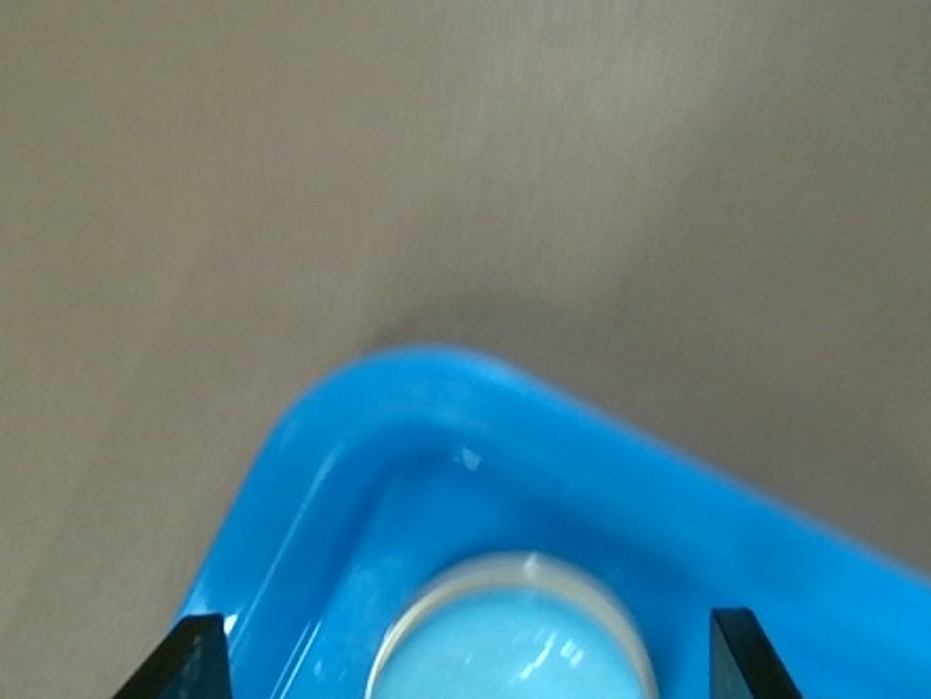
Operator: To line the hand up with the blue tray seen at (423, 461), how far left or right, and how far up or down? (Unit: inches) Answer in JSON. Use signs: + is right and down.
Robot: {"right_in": -0.4, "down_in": -1.1}
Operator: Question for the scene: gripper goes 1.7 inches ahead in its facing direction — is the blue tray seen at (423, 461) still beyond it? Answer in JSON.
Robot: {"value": false}
